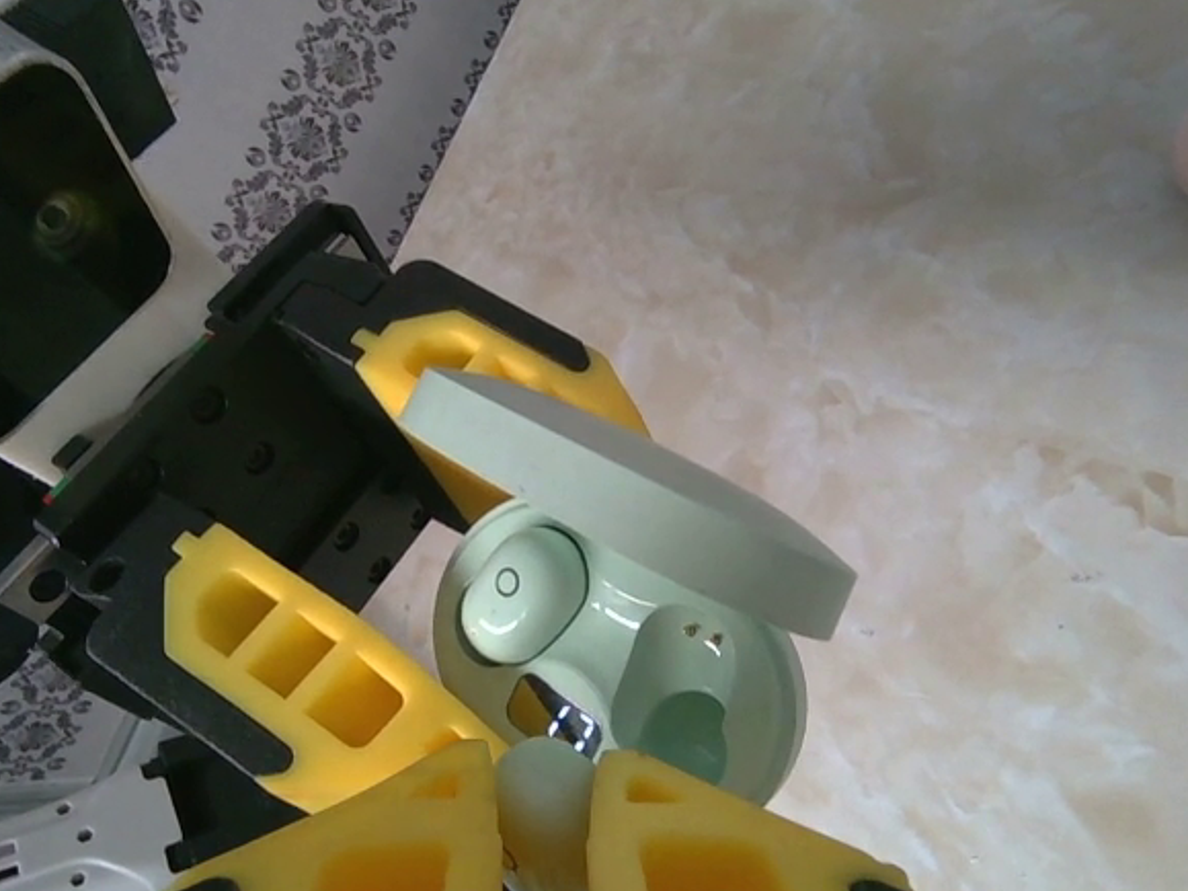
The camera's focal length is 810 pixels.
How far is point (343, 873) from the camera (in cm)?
7.0
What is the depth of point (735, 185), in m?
0.439
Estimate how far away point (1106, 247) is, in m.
0.323
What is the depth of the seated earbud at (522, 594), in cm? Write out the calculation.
Real span ≈ 1.5 cm
Opposite edges: (484, 566), (565, 626)
Span in pixels = √((565 - 484)² + (626 - 566)²) = 101 px
Distance from the camera = focal length × real span / span in pixels = 810 × 1.5 / 101 = 12.0 cm
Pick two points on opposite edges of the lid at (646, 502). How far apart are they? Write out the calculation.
Real span ≈ 5.3 cm
Opposite edges: (417, 384), (843, 604)
Span in pixels = √((843 - 417)² + (604 - 384)²) = 479 px
